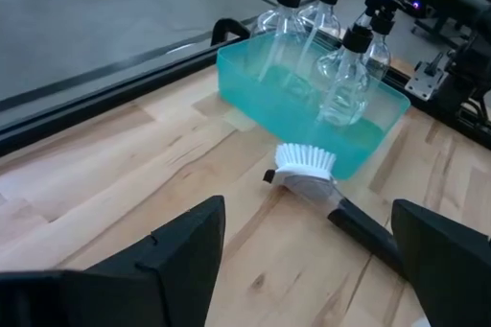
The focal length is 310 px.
Determine whether the white-headed dish brush at x=306, y=159 is down or up from the teal tray at x=264, y=73 in the image.
=> down
With the gripper not moving, is it right or left that the teal tray at x=264, y=73 must go in the image to align with it?
=> right
